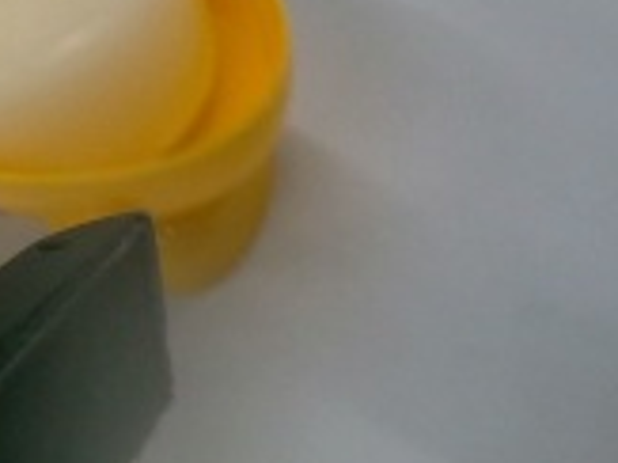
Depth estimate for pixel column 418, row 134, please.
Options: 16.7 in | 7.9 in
7.9 in
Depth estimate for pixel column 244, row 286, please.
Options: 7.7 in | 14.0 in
7.7 in
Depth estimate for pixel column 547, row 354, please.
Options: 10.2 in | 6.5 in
6.5 in
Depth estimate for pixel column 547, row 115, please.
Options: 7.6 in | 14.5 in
7.6 in
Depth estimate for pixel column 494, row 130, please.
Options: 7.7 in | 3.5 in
7.7 in
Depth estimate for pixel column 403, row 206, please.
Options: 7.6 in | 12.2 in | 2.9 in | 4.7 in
7.6 in
